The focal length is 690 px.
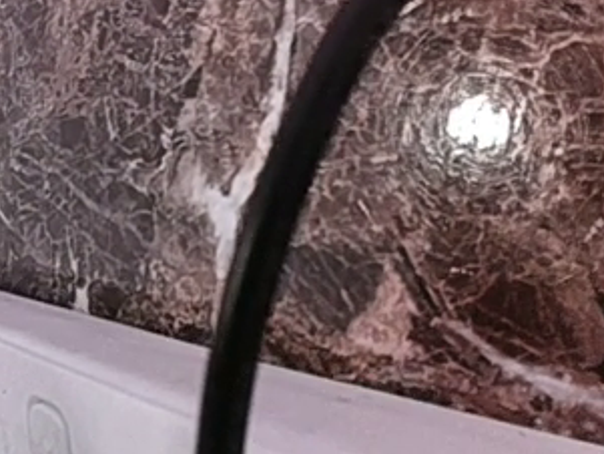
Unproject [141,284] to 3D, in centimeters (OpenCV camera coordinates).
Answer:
(-3.6, 1.3, 15.0)

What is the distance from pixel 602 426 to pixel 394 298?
3.8 cm

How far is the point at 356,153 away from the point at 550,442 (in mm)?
54

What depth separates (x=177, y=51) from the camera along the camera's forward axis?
0.458 feet

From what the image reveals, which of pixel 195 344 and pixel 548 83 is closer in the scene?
pixel 548 83

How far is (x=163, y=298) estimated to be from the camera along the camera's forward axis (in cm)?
14.6

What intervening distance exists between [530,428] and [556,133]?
4.1cm

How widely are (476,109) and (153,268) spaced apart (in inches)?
3.17

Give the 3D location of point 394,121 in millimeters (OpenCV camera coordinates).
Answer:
(15, -16, 107)

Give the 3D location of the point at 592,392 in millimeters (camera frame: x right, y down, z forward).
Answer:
(40, 21, 86)

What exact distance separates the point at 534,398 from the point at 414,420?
18mm

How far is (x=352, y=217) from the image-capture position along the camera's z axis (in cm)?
11.2

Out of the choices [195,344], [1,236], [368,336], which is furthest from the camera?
[1,236]

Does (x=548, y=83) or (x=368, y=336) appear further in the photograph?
(x=368, y=336)

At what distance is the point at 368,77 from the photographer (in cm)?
10.9

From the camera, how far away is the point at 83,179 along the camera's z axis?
165mm

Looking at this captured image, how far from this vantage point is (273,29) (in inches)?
4.82

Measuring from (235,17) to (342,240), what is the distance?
0.049m

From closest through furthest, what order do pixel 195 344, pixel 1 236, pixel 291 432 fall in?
pixel 291 432, pixel 195 344, pixel 1 236

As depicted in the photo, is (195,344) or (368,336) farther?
(195,344)

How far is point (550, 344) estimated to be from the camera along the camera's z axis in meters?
0.090

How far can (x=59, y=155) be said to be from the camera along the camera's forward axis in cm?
17.3

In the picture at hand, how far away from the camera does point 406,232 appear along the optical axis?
0.106 meters
